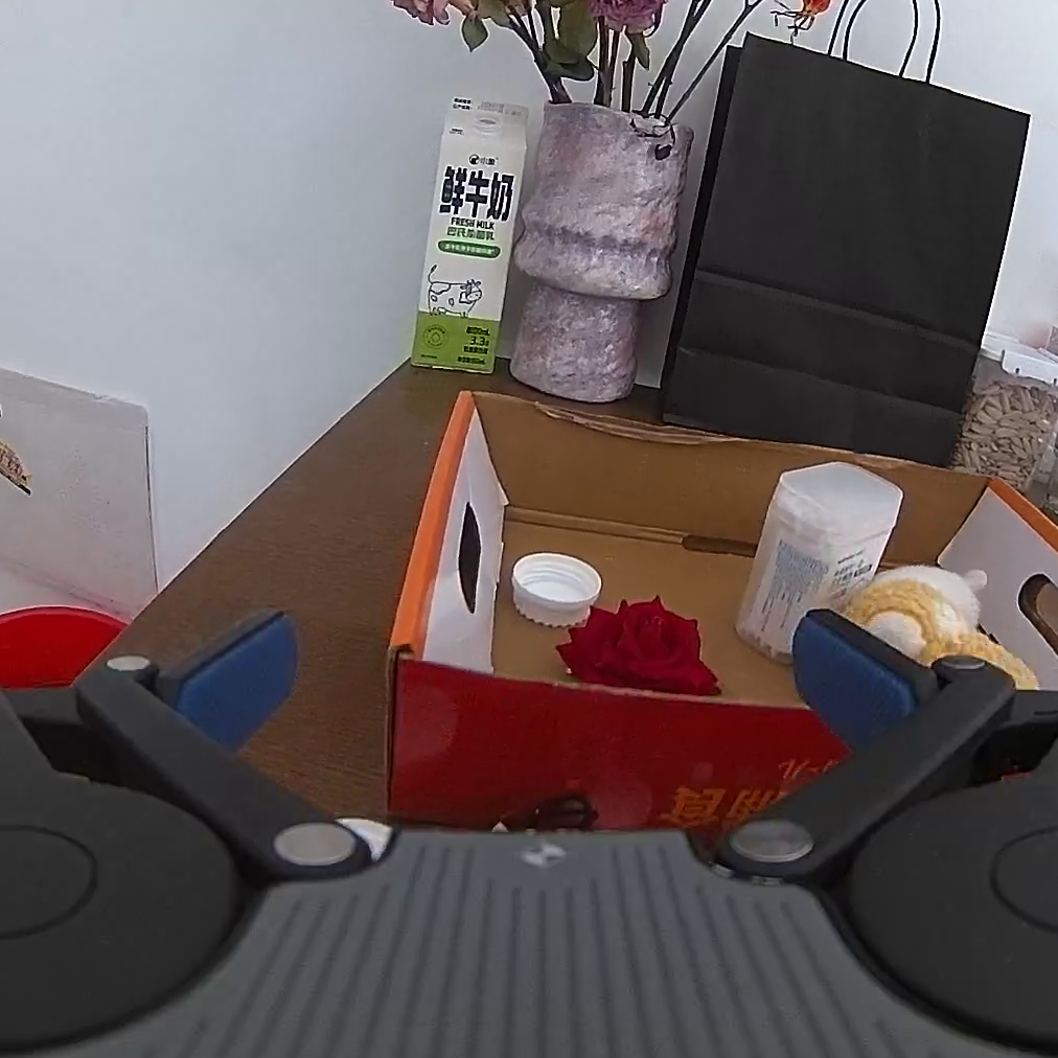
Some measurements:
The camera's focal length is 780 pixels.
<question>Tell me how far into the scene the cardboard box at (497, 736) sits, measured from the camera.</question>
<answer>around 21.1 cm</answer>
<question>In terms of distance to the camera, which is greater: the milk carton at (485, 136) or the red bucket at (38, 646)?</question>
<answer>the red bucket</answer>
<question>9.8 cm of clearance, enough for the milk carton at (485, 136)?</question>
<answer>yes</answer>
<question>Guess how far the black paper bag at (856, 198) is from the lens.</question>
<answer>around 58.1 cm</answer>
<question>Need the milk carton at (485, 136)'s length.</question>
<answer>around 23.4 cm</answer>
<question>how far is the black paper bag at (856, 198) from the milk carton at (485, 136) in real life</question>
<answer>around 31.0 cm</answer>
